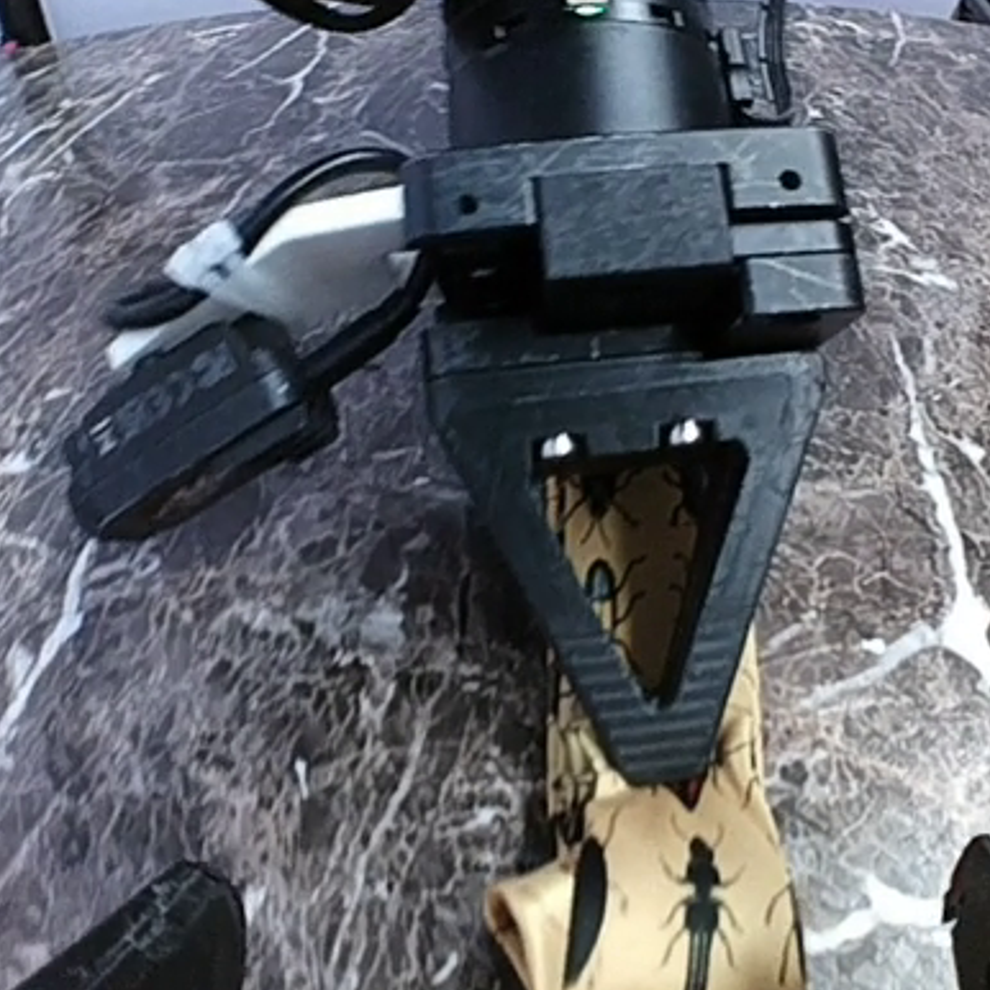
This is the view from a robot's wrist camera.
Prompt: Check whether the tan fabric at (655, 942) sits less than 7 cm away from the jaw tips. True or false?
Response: True

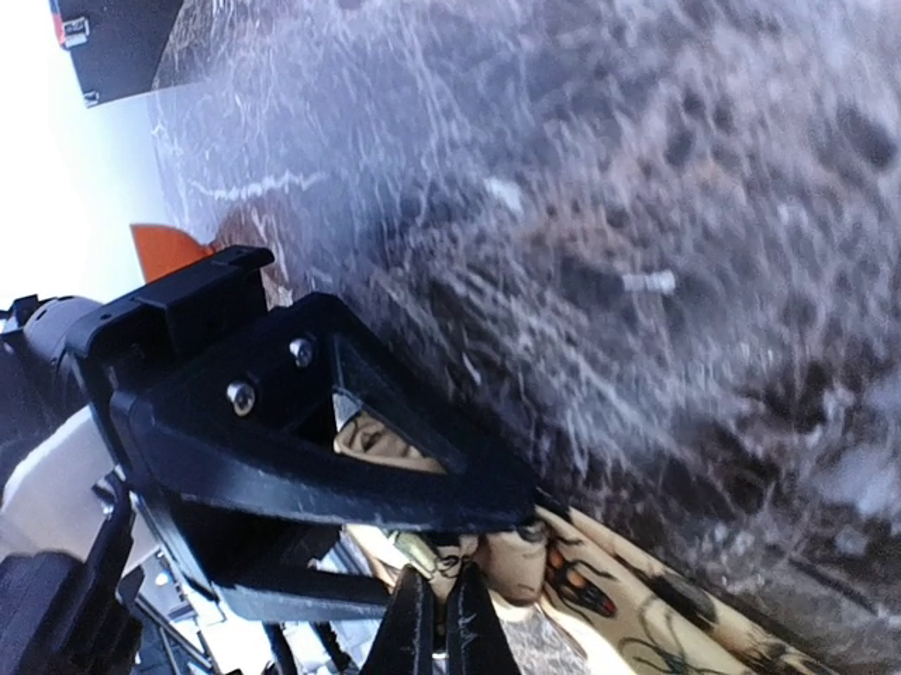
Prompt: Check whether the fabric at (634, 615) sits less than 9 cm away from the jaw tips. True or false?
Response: True

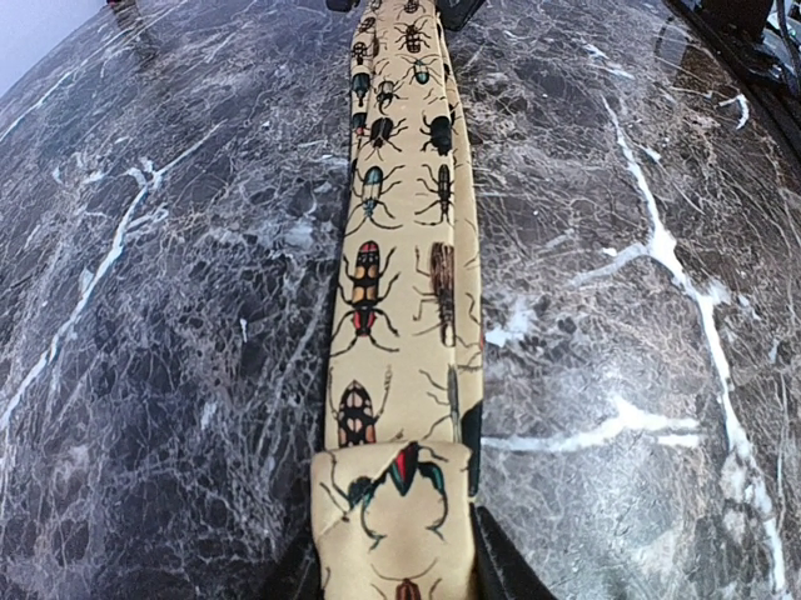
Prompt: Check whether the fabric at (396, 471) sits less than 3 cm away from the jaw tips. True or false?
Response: True

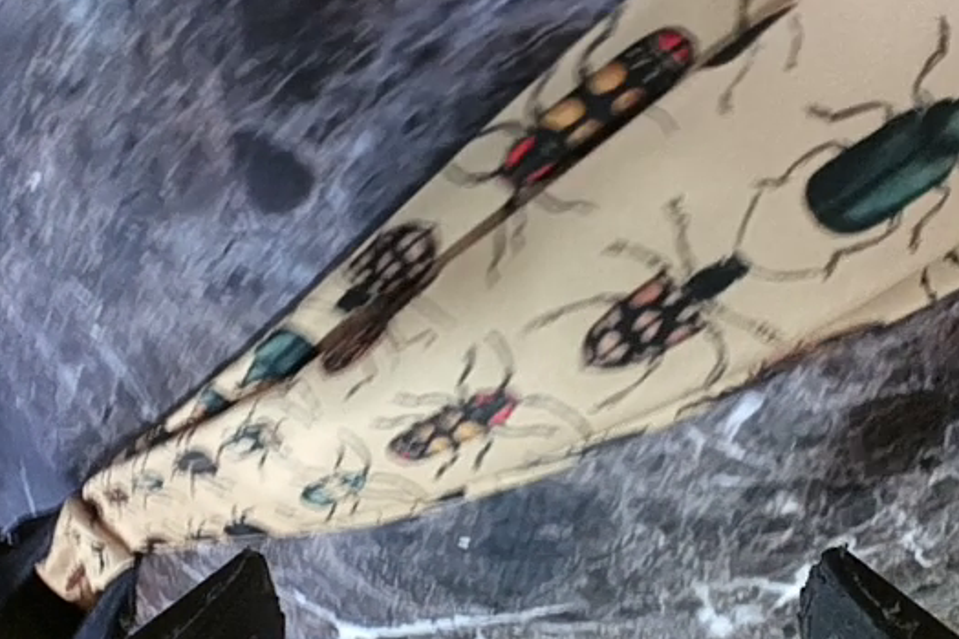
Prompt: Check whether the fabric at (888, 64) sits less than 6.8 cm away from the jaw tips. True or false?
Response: False

